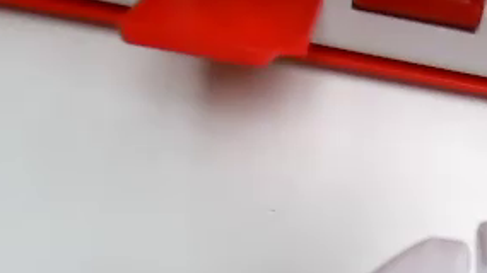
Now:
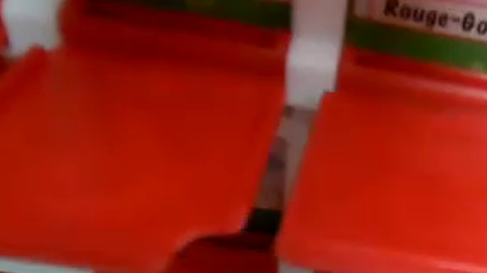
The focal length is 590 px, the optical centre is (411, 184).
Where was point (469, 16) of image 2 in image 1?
out of view
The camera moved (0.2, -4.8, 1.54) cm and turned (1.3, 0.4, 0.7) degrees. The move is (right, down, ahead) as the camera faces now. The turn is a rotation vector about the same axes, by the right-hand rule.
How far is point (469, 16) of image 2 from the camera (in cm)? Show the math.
Same point in image 1: out of view, so can't triangulate
Estimated depth ≈ 7.2 cm
